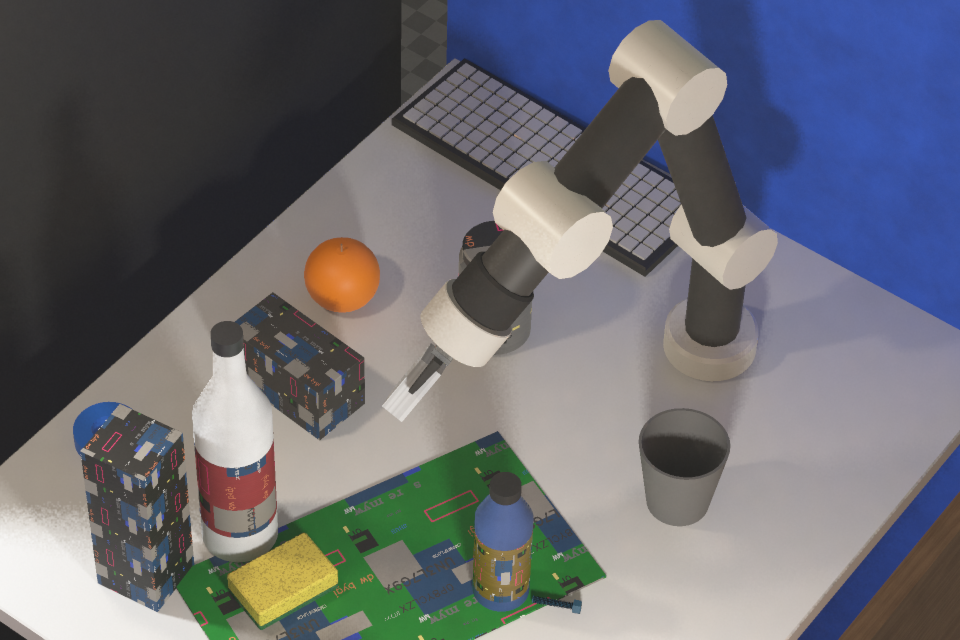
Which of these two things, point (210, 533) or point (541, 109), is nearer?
point (210, 533)

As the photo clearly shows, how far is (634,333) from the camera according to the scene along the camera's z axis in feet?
10.066

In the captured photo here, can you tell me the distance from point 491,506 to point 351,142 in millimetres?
825

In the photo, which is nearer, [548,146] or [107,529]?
[107,529]

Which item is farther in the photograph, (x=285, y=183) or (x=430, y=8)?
(x=430, y=8)

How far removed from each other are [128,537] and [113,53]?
1.661 ft

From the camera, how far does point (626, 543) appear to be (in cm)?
288.4

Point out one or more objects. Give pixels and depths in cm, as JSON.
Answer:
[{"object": "block", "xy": [401, 393], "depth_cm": 269.6}, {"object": "bolt", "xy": [559, 603], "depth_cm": 282.0}]

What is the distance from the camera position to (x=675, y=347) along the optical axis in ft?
9.888

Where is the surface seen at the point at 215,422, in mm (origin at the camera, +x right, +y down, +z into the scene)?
(-248, 96, 2708)

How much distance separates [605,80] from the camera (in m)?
3.194

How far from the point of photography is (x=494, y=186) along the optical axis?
320.3 cm

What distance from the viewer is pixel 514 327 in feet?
9.882

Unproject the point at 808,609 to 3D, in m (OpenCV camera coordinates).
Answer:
(0.322, 0.284, 2.836)

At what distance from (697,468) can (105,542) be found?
1.970 feet

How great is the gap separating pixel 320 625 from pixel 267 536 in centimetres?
10.7

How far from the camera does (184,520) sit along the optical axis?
2.786 metres

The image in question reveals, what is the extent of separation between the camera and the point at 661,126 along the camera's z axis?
2.646m
